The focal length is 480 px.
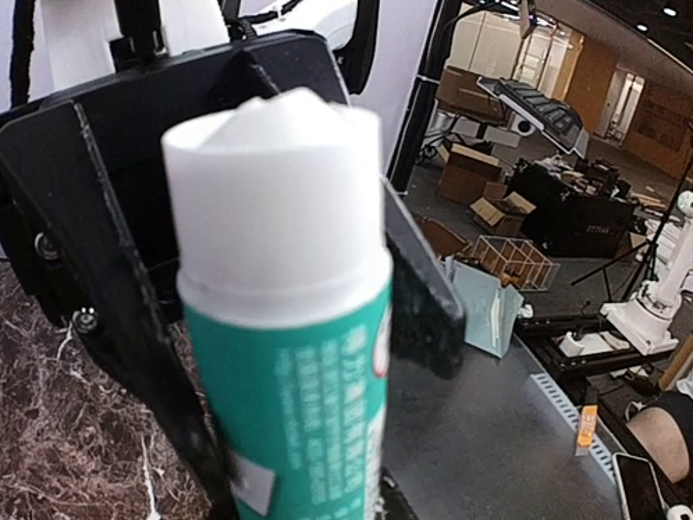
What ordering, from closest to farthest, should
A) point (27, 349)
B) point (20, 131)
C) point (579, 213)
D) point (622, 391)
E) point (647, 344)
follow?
point (20, 131) → point (27, 349) → point (647, 344) → point (622, 391) → point (579, 213)

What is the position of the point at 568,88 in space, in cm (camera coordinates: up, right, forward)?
(173.6, 234.3, 439.8)

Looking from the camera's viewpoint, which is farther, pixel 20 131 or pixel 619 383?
pixel 619 383

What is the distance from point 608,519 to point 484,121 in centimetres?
67.2

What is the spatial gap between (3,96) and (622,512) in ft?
3.39

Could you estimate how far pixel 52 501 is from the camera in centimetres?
34.2

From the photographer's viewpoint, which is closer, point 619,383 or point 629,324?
point 629,324

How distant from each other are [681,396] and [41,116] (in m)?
1.12

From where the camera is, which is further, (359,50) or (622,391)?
(622,391)

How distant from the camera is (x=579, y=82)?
4374 millimetres

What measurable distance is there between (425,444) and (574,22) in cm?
505.9

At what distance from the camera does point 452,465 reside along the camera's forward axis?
529mm

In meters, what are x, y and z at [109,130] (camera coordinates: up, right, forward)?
(0.030, -0.055, 0.098)

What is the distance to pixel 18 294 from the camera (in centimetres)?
55.2

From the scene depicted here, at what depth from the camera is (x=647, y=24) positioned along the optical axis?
4135 millimetres

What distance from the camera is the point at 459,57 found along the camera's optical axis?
4.29 metres

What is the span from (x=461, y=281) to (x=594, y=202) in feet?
9.88

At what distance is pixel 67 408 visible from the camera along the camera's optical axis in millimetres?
437

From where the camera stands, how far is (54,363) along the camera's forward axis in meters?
0.48

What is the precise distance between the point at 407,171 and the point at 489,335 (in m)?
0.31

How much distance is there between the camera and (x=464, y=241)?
9.866 feet

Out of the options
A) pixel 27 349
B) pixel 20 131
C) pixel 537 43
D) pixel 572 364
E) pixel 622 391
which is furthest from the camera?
pixel 537 43

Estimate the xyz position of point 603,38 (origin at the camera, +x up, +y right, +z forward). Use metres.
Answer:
(2.278, 2.780, 4.200)
